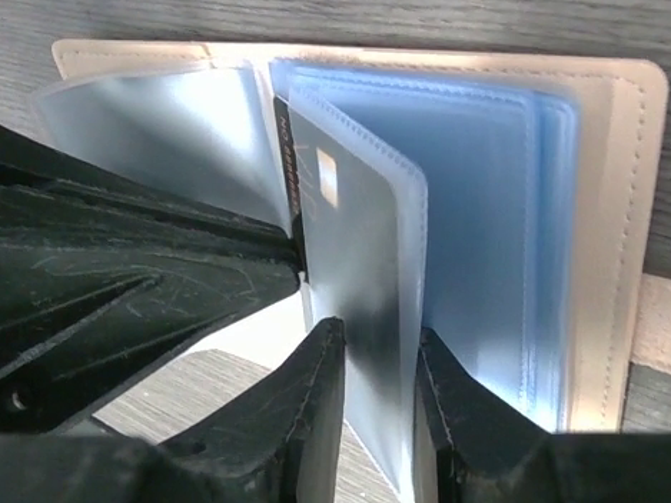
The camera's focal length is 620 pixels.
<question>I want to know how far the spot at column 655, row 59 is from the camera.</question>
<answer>The spot at column 655, row 59 sits about 3.8 inches away.</answer>
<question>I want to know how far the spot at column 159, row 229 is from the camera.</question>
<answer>The spot at column 159, row 229 sits about 5.6 inches away.</answer>
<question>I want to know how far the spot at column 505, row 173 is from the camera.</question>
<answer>The spot at column 505, row 173 sits about 4.7 inches away.</answer>
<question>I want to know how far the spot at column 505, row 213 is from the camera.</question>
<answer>The spot at column 505, row 213 sits about 4.8 inches away.</answer>
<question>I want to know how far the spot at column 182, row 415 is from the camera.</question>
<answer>The spot at column 182, row 415 sits about 10.7 inches away.</answer>
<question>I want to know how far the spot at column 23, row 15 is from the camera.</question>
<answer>The spot at column 23, row 15 sits about 7.7 inches away.</answer>
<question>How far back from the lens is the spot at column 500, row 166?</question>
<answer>4.6 inches or so.</answer>
